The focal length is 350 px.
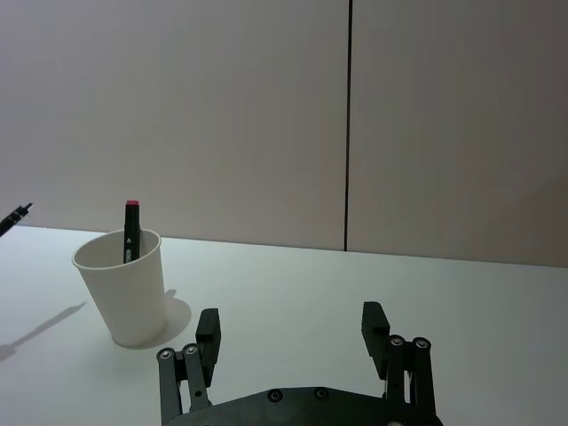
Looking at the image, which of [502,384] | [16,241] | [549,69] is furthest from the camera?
[16,241]

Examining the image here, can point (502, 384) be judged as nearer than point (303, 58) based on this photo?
Yes

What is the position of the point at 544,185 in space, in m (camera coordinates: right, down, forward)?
(0.337, -0.036, 0.444)

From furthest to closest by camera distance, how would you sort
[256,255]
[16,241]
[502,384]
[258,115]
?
1. [16,241]
2. [256,255]
3. [258,115]
4. [502,384]

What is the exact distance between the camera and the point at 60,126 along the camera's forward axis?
0.58 m

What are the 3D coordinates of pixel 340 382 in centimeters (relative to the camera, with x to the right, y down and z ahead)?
(5.8, 16.9, 34.5)

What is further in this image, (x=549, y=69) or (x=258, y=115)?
(x=258, y=115)

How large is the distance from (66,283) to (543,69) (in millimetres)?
686

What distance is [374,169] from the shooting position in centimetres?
49.8

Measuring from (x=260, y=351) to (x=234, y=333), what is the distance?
4.3 centimetres

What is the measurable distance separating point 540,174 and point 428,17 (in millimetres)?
241

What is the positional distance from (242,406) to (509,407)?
32.8 centimetres

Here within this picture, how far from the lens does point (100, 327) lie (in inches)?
16.99

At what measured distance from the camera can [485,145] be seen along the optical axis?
44.4cm

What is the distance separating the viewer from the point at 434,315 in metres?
0.43

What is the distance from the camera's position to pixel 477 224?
49.2cm

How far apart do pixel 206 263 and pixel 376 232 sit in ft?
0.89

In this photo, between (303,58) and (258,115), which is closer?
(303,58)

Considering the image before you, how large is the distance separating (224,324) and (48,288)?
0.930ft

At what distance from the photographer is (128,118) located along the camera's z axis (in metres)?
0.55

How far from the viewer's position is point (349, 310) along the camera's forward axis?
0.44m

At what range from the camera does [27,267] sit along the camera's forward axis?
0.56m

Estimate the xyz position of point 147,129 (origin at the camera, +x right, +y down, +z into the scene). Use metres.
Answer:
(-0.213, -0.134, 0.554)
